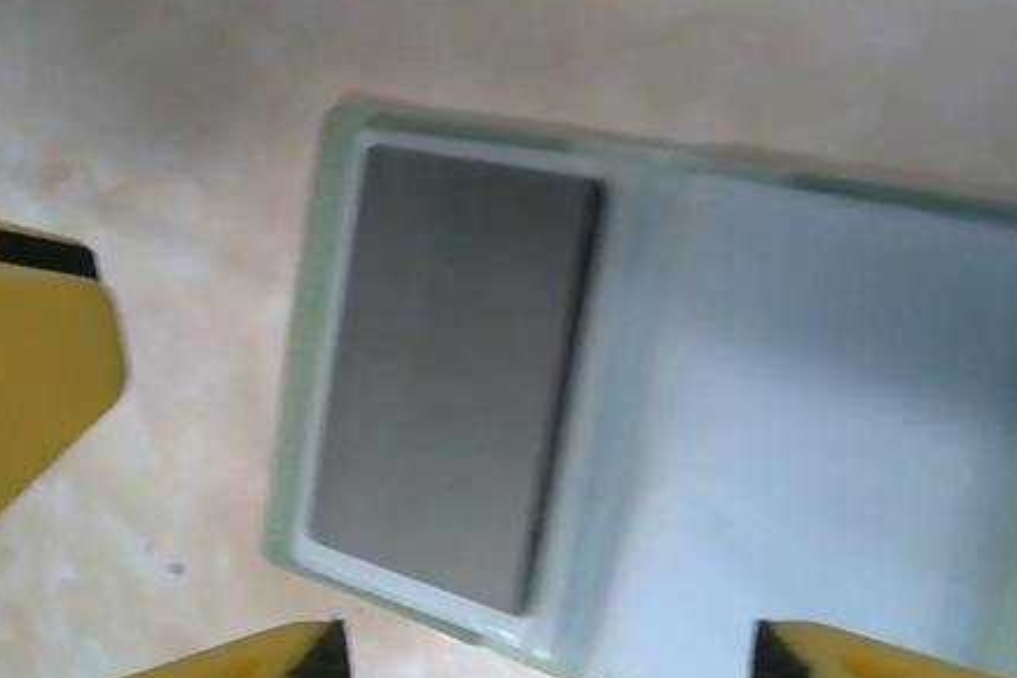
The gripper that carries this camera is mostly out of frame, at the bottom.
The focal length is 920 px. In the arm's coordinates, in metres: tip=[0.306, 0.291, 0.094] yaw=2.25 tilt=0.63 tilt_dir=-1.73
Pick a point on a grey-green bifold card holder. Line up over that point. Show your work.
Grey-green bifold card holder: pixel (627, 400)
Going straight down, the gripper lands at: (740, 519)
Offset right in the image: about -0.021 m
Offset up in the image: about 0.021 m
Image right, in the arm's axes = (cos(yaw), sin(yaw)) = (cos(2.25), sin(2.25)) = (-0.628, 0.778)
Image up, in the arm's axes = (-sin(yaw), cos(yaw)) = (-0.778, -0.628)
Move = offset right * image right + offset up * image up = -0.021 * (-0.628, 0.778) + 0.021 * (-0.778, -0.628) = (-0.003, -0.030) m
Target = tip + move = (0.306, 0.291) + (-0.003, -0.030) = (0.303, 0.261) m
Distance to move = sqrt((-0.003)^2 + (-0.030)^2) = 0.030 m
Lined up before moving (within 0.02 m)? 0.030 >= 0.02, so no
